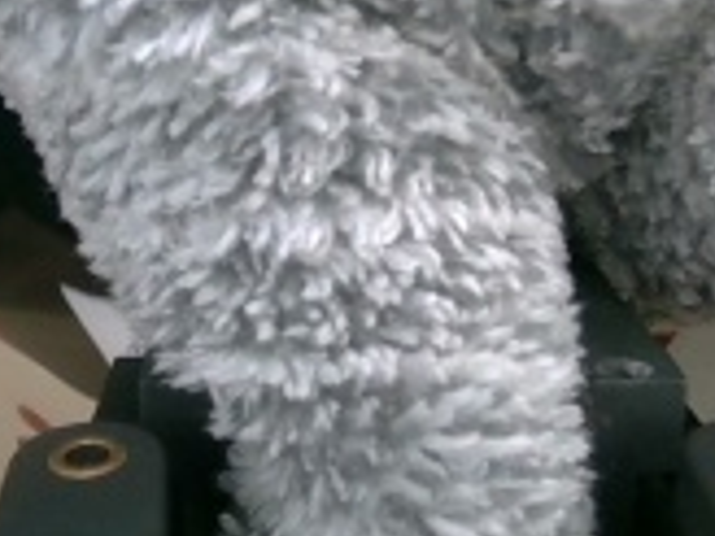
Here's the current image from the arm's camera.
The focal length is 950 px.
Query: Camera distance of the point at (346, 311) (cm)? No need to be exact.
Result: That's 7cm.
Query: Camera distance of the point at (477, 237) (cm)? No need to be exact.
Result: That's 7cm.
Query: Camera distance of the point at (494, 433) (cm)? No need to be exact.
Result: That's 7cm.
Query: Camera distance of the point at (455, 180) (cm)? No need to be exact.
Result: That's 7cm.
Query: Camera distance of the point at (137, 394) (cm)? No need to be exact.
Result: That's 8cm.
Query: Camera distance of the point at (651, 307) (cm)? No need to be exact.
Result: That's 10cm.
